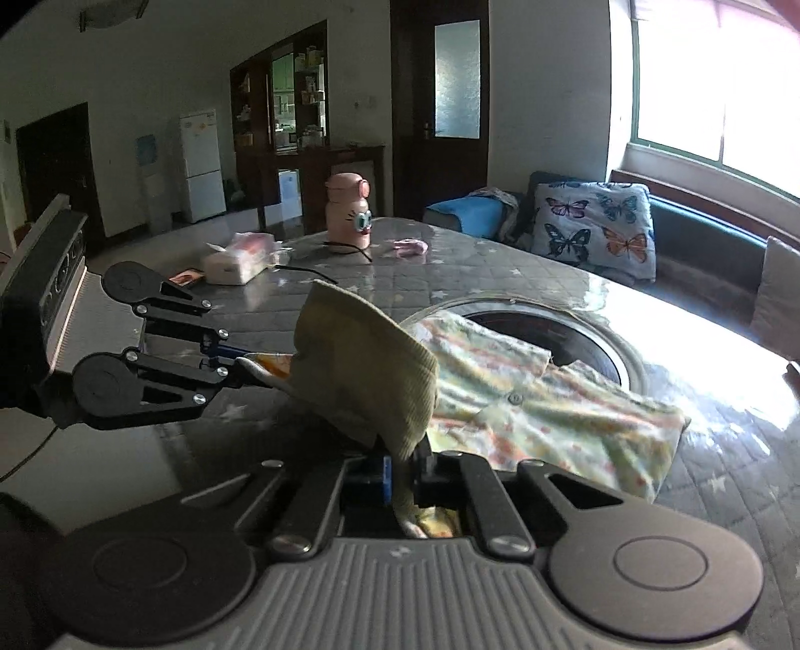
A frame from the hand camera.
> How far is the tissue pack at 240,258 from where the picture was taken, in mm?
568 mm
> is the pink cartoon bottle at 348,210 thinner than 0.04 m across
no
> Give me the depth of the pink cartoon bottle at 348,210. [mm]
655 mm
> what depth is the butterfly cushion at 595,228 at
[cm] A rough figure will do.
146 cm
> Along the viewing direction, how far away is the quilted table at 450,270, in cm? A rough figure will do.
62 cm
